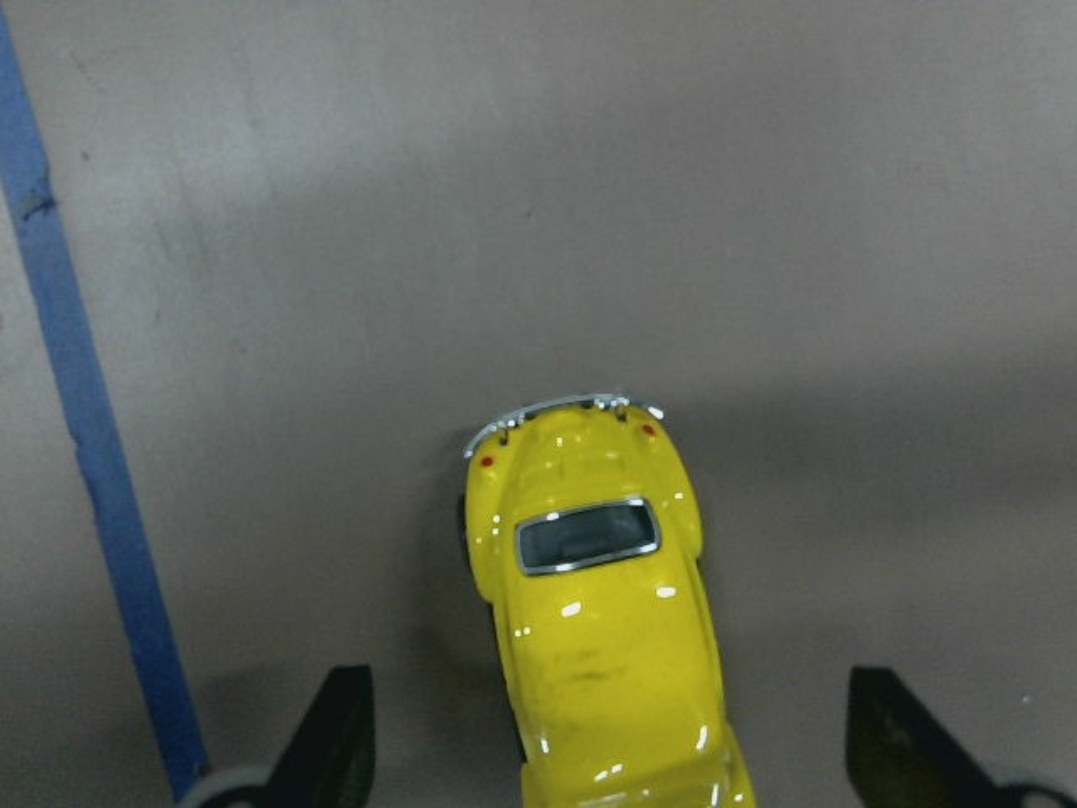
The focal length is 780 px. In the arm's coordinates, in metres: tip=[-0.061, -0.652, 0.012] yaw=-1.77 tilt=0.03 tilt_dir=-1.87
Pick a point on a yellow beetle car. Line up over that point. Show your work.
Yellow beetle car: pixel (581, 534)
Where the gripper would land: (603, 686)
Gap right in the image ≈ -0.005 m
Gap up in the image ≈ 0.037 m
Image right, in the arm's axes = (cos(yaw), sin(yaw)) = (cos(-1.77), sin(-1.77)) = (-0.198, -0.980)
Image up, in the arm's axes = (-sin(yaw), cos(yaw)) = (0.980, -0.198)
Move = gap right · image right + gap up · image up = -0.005 · (-0.198, -0.980) + 0.037 · (0.980, -0.198) = (0.037, -0.002) m
Goal = tip + move = (-0.061, -0.652) + (0.037, -0.002) = (-0.024, -0.654) m
Length of the move = √(0.037² + (-0.002)²) = 0.037 m
Lined up before moving (within 0.02 m)? 0.037 ≥ 0.02, so no
